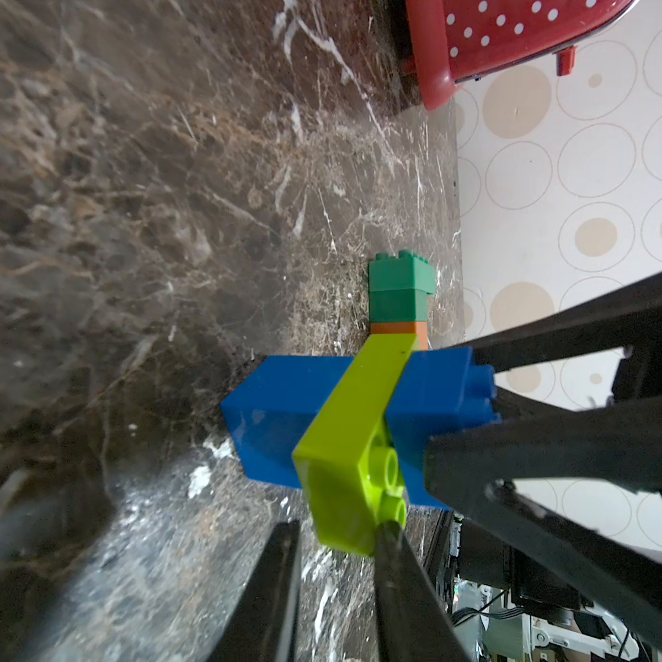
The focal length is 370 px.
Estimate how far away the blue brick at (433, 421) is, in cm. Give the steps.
True span ≈ 3.6 cm
Edges: (402, 474), (471, 360)
Apparent span = √((471 − 402)² + (474 − 360)²) = 133 px
Depth = focal length × true span ÷ apparent span = 370 × 3.6 ÷ 133 = 10.0 cm
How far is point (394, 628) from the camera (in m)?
0.065
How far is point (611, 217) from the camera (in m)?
0.602
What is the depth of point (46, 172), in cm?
8.1
